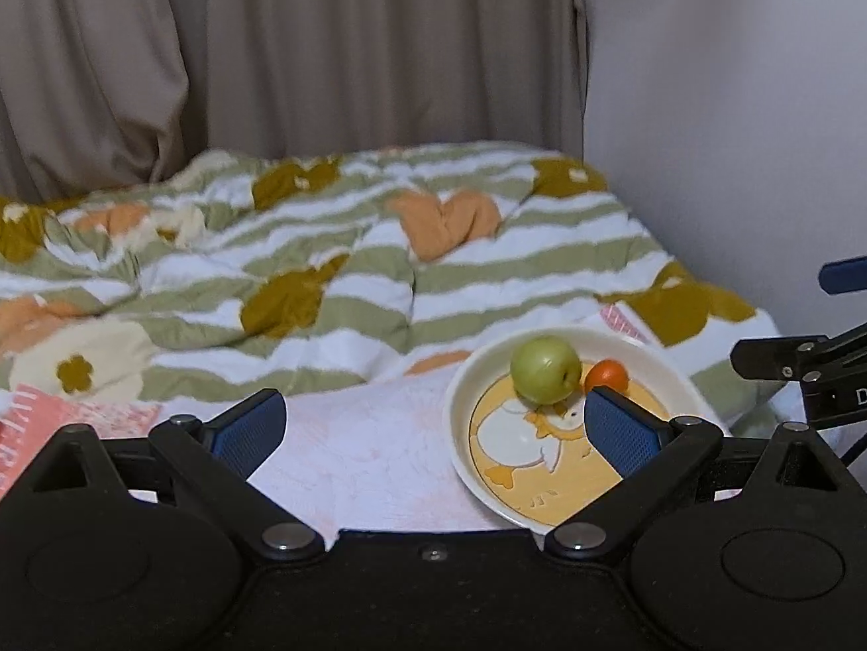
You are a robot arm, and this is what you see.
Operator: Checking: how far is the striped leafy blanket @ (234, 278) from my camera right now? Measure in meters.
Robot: 0.827 m.
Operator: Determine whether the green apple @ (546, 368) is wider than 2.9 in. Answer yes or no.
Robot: No.
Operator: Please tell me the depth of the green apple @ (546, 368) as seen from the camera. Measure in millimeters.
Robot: 362 mm.
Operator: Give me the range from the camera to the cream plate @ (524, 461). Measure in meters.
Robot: 0.341 m.
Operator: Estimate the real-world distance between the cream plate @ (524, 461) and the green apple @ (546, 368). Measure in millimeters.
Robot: 71 mm.
